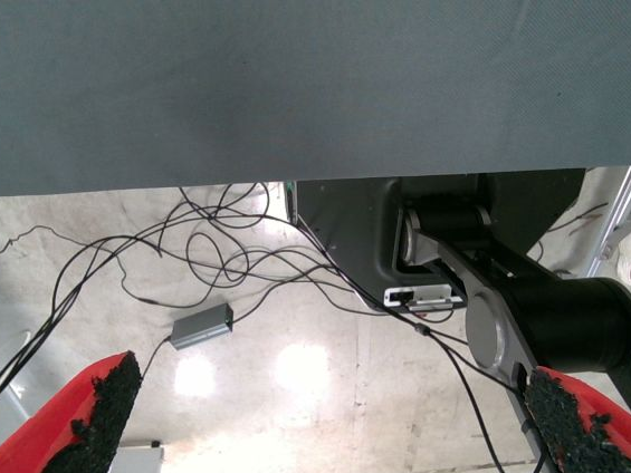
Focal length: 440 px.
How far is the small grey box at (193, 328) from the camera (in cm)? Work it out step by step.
Actual span ≈ 21.9 cm
Edge pixels: (171, 337), (233, 315)
Apparent span = √((233 - 171)² + (337 - 315)²) = 66 px
Depth = focal length × actual span / apparent span = 440 × 21.9 / 66 = 146.0 cm
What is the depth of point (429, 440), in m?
2.065
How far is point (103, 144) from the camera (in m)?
0.219
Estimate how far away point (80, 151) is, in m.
0.220
